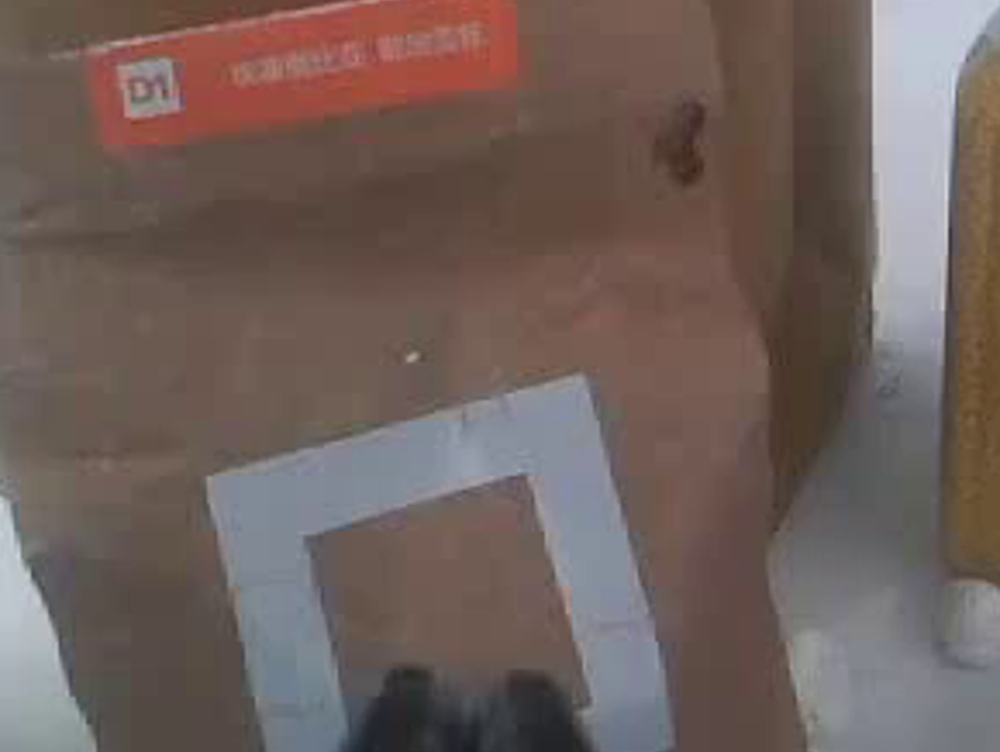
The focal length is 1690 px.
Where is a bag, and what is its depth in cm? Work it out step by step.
Pixel: (367, 367)
Opposite edges: (25, 544), (763, 425)
Apparent span = sqrt((763 - 25)**2 + (544 - 425)**2) = 748 px
Actual span ~ 12.2 cm
Distance = focal length * actual span / apparent span = 1690 * 12.2 / 748 = 27.6 cm
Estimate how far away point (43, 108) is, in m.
0.251
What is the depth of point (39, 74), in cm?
25.0
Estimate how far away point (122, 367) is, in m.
0.258
